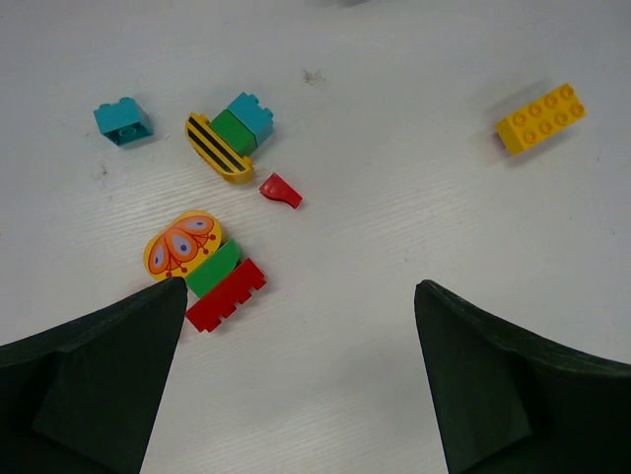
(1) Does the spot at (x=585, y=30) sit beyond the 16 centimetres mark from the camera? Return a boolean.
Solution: true
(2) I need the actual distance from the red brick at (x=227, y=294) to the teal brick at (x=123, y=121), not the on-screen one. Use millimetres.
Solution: approximately 153 millimetres
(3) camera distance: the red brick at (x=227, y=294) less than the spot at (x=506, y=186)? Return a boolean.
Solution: true
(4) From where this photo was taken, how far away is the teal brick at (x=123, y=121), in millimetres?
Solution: approximately 290 millimetres
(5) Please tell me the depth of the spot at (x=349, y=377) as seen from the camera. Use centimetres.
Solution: approximately 31.9 centimetres
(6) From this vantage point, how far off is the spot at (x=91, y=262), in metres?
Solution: approximately 0.311 metres
